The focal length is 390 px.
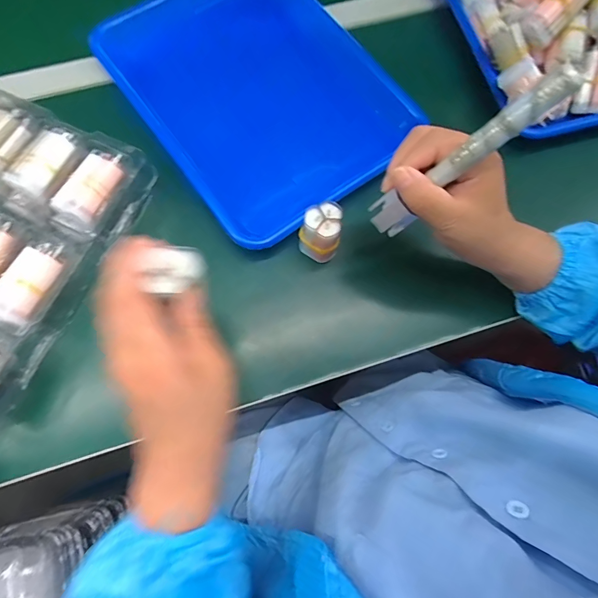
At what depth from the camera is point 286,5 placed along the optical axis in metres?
0.47

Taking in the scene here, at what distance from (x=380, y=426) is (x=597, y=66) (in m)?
0.48

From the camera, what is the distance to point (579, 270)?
32.4cm

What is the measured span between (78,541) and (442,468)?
39.9cm

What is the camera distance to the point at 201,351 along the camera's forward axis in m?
0.25

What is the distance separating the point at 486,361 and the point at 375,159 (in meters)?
0.29

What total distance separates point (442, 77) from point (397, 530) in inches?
20.96

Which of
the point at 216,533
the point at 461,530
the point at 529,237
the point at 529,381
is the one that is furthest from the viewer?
the point at 529,381

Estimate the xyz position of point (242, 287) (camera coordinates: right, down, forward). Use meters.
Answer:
(-0.068, -0.014, 0.467)

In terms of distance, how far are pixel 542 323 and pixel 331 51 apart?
1.253ft

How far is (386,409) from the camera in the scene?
1.312ft

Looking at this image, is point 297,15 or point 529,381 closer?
point 529,381

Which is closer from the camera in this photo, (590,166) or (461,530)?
(461,530)

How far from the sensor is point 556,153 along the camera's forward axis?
0.48m

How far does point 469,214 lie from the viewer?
28.9 cm

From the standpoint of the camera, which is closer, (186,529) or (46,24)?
(186,529)

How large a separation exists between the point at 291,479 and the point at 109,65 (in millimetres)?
500

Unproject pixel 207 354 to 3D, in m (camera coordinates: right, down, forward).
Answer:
(-0.059, 0.035, 0.250)

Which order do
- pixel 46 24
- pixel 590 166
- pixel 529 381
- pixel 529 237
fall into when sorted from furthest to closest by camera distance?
pixel 46 24, pixel 590 166, pixel 529 381, pixel 529 237

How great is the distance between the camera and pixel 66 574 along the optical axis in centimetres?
39.1

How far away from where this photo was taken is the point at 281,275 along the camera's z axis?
452 millimetres

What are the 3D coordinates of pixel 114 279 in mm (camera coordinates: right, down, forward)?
(-108, -11, 226)

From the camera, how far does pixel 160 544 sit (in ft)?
0.79
